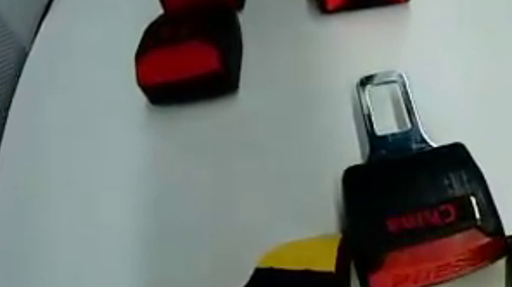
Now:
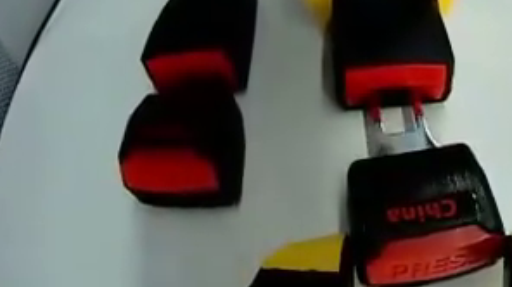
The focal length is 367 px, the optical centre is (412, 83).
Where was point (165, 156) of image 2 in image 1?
[175, 50]
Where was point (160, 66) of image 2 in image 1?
out of view
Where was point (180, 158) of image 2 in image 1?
[188, 49]
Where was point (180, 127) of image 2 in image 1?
[189, 27]
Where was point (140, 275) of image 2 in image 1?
[146, 169]
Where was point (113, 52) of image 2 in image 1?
[124, 1]
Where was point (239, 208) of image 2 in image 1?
[237, 98]
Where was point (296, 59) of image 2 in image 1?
out of view
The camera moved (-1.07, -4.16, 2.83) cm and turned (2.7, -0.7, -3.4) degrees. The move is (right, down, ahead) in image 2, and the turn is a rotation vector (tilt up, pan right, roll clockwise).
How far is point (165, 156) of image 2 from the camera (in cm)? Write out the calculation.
In image 1: (175, 50)
Lens distortion: too large to triangulate
Estimated depth ≈ 11.2 cm
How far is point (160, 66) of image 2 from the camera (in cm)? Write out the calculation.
In image 1: out of view, so can't triangulate
Estimated depth ≈ 13.6 cm
